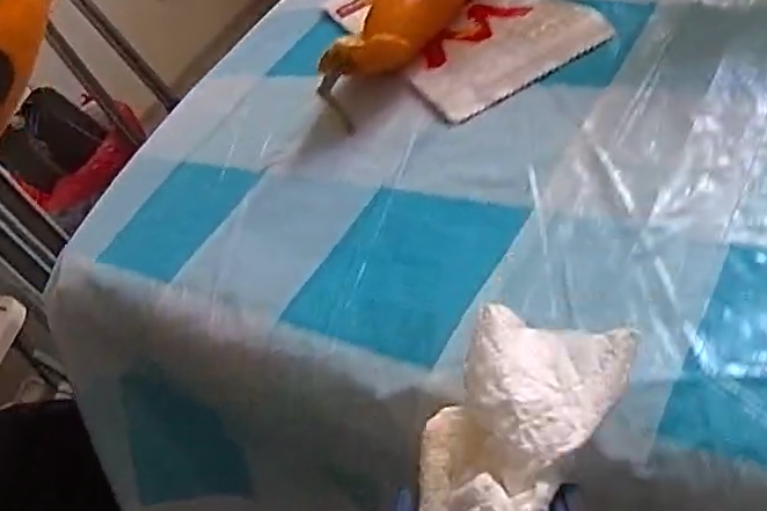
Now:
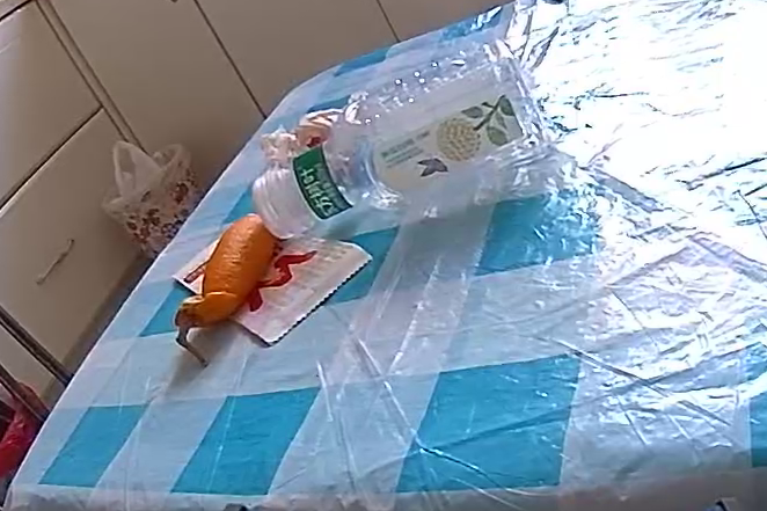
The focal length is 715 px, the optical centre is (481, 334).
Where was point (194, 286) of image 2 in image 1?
[351, 22]
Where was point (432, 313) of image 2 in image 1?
[717, 141]
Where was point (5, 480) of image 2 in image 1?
[79, 213]
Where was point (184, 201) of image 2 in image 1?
out of view
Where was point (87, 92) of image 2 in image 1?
out of view
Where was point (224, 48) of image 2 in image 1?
out of view
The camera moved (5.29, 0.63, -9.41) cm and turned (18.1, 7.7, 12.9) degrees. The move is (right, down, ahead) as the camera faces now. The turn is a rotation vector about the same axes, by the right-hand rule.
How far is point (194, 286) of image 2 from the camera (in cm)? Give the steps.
Match in image 1: (351, 22)
Lens distortion: too large to triangulate
Depth by eye ≈ 40.9 cm
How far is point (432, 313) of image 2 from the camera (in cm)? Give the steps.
Match in image 1: (717, 141)
Lens distortion: too large to triangulate
Depth by eye ≈ 29.7 cm
